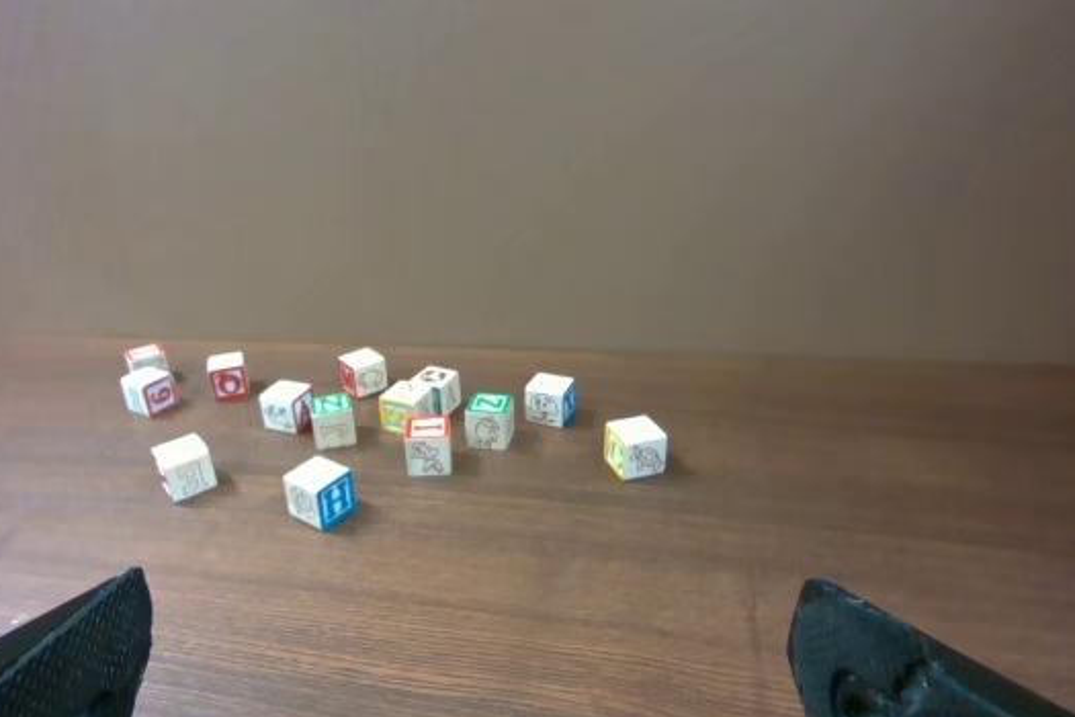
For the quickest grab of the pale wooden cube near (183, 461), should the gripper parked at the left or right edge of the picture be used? left
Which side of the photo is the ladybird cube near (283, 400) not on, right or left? right
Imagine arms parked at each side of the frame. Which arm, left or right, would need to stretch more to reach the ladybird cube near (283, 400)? right
